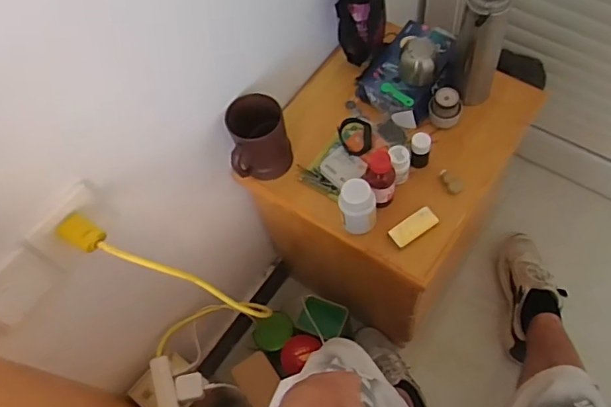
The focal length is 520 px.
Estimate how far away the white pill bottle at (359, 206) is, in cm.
75.8
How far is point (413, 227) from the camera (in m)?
0.785
